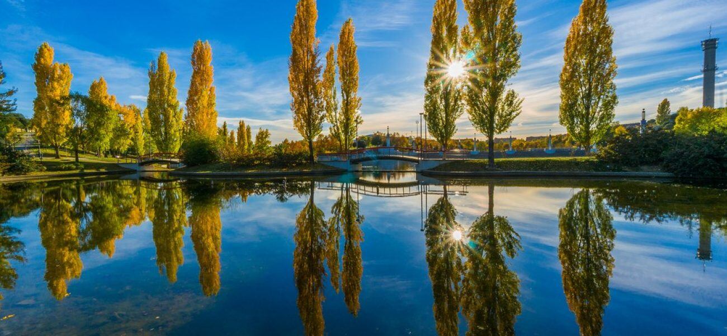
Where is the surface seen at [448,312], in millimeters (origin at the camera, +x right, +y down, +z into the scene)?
(1101, 1871, 3924)

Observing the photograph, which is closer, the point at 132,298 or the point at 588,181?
the point at 132,298

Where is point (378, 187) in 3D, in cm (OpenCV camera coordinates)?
(97, 121, 1898)

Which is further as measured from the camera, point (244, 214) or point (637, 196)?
point (637, 196)

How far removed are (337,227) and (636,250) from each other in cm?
669

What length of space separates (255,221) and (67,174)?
30.5 metres

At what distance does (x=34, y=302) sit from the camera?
436 cm

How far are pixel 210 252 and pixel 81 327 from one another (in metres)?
2.82

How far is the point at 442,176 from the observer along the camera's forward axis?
24.3 meters

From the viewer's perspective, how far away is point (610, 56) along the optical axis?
82.4 feet

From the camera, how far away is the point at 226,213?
10.6m

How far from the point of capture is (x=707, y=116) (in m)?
48.2

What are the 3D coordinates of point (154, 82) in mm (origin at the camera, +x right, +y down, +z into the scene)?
(-26508, -10865, 38219)

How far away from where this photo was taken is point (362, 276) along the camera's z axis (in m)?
5.23

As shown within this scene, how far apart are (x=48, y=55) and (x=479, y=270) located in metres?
48.0

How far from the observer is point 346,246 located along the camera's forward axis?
22.3 ft

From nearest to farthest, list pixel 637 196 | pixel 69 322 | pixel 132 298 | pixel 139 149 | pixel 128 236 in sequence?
1. pixel 69 322
2. pixel 132 298
3. pixel 128 236
4. pixel 637 196
5. pixel 139 149

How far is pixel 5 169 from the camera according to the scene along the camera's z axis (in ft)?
85.6

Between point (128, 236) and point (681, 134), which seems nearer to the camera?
point (128, 236)

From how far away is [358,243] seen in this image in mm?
7027

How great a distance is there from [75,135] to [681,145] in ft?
182

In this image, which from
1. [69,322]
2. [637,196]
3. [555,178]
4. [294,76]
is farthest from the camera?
[294,76]

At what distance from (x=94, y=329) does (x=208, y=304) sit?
4.03ft
